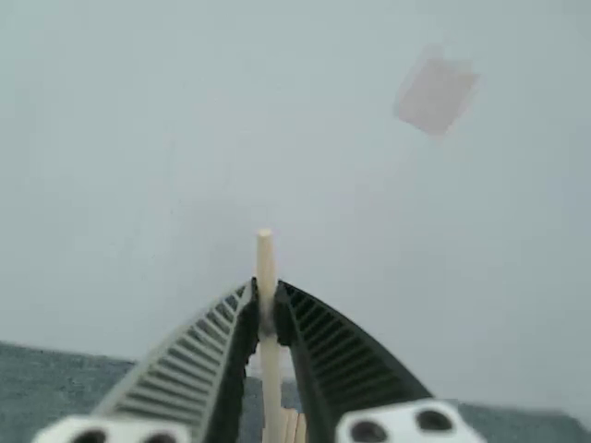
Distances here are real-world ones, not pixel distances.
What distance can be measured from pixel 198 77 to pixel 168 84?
0.028 m

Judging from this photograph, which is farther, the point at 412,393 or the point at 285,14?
the point at 285,14

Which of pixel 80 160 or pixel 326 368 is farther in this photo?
pixel 80 160

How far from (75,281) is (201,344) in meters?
0.380

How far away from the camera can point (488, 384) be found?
0.566 meters

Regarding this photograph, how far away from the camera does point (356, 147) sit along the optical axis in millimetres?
436

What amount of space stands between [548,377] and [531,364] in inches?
1.61

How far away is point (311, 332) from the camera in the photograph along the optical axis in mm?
105

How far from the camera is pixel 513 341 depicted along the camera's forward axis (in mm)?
551

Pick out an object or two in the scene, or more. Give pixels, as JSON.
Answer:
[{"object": "single chopstick", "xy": [265, 254]}]

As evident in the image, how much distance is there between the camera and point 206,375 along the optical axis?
9.0 centimetres

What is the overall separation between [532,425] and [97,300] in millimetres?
590

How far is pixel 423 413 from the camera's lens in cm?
7.5

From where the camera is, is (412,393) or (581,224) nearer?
(412,393)

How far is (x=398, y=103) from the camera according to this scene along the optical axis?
43.1 centimetres

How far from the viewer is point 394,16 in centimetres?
40.6

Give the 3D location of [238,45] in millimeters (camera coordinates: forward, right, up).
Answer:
(390, -44, 158)

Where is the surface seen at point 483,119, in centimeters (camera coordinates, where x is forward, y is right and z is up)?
(45.1, 21.1, 10.3)
